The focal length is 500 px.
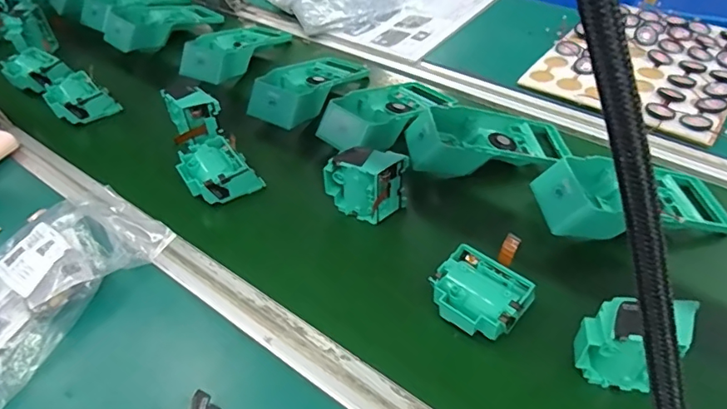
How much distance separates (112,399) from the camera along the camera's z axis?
1.357ft

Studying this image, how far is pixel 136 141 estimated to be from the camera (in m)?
0.738

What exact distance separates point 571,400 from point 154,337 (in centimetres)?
35.6

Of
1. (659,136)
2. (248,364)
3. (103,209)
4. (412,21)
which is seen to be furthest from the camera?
(412,21)

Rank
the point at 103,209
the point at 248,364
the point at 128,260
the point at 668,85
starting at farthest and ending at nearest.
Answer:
the point at 668,85, the point at 103,209, the point at 128,260, the point at 248,364

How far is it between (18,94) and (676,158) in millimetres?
924

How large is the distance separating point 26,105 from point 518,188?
2.353 ft

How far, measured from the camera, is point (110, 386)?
422 millimetres

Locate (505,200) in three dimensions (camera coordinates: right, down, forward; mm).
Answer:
(157, -4, 553)

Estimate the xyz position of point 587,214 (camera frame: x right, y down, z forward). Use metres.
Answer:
(0.214, 0.010, 0.478)

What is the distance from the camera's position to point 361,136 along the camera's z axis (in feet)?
1.919

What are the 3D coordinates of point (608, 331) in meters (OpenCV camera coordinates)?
(0.176, 0.091, 0.360)

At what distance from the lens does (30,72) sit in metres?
0.739

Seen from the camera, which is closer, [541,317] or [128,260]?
[541,317]

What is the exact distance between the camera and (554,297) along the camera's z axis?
18.01 inches

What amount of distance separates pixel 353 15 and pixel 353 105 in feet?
0.919

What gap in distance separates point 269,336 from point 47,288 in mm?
201

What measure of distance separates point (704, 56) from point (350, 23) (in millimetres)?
539

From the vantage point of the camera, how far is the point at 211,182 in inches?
21.32

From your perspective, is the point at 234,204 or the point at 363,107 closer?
the point at 234,204

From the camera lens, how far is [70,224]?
0.524 metres

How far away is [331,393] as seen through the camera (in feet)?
1.315
